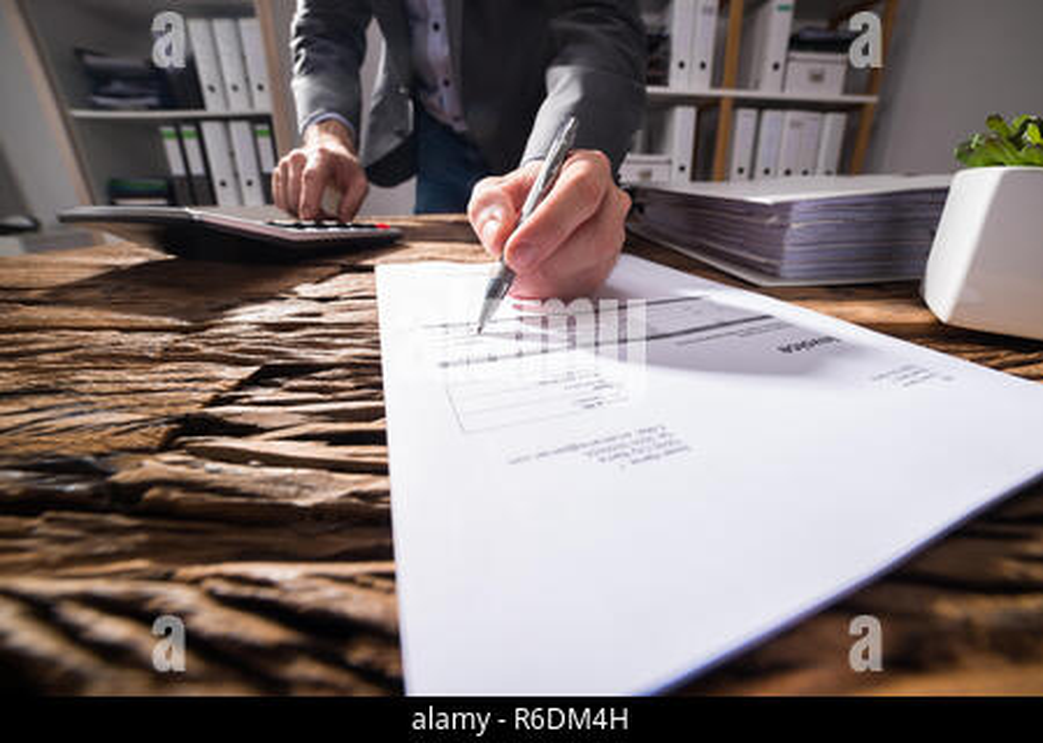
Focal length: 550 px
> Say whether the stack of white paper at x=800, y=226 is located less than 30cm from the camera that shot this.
no
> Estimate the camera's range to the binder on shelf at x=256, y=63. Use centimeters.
157.4cm or so.
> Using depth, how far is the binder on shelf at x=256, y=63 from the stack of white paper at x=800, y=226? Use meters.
That's roughly 1.667m.
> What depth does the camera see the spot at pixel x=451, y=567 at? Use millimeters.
Looks like 192mm.
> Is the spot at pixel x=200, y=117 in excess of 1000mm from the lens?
yes
